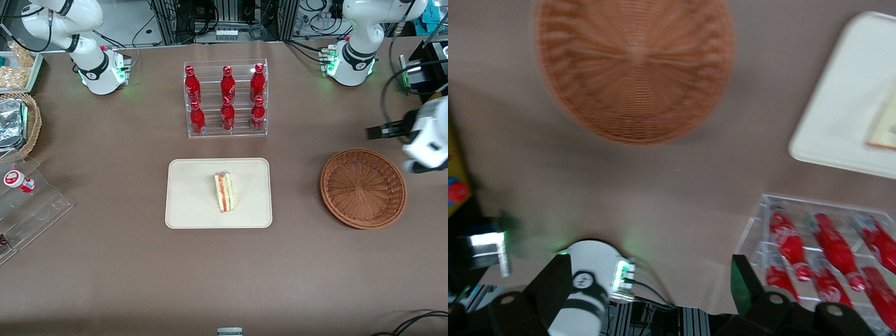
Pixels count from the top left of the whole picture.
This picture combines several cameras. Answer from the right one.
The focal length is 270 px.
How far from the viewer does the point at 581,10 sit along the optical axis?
1.349 ft

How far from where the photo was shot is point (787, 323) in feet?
0.316

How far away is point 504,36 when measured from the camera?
440mm

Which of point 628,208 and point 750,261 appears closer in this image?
point 628,208

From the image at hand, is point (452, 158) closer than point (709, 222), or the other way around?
point (452, 158)

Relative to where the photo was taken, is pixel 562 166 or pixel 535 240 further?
pixel 535 240

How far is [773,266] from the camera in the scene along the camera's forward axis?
0.526m

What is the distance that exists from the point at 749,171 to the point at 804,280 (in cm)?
22.9

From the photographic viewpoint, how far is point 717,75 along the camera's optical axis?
426 millimetres

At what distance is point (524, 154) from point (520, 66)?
0.589 ft

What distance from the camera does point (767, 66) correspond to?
0.462 meters

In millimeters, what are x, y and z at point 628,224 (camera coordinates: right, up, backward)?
(-112, -129, -664)

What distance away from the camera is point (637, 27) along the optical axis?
42.5 cm

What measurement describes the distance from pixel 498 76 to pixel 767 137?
506 millimetres

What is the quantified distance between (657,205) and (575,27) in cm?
38.7

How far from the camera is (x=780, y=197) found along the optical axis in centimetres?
61.6

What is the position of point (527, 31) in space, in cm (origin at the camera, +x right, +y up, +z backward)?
(-23.6, 22.7, -43.6)
